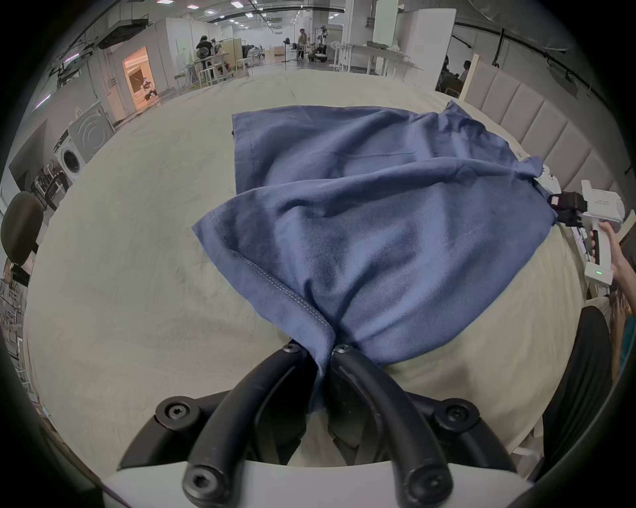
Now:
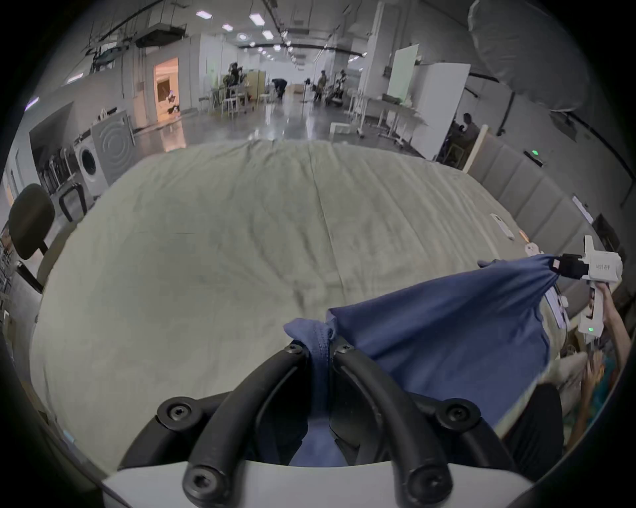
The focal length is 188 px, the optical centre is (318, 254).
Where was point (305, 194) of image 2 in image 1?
[277, 94]
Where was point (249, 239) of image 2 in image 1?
[208, 128]
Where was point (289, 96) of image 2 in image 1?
[270, 59]
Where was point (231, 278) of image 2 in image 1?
[179, 159]
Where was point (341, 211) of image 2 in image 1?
[318, 98]
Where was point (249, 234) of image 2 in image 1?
[209, 125]
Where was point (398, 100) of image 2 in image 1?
[384, 46]
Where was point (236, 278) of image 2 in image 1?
[184, 158]
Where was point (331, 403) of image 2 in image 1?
on the gripper
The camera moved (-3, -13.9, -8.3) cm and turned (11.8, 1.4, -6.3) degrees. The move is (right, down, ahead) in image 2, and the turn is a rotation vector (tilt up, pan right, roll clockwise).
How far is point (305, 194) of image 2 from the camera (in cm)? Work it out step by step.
Match in image 1: (277, 94)
Lens distortion: too large to triangulate
Depth ≈ 45.3 cm
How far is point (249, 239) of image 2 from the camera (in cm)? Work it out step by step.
Match in image 1: (208, 128)
Lens distortion: too large to triangulate
Depth ≈ 33.6 cm
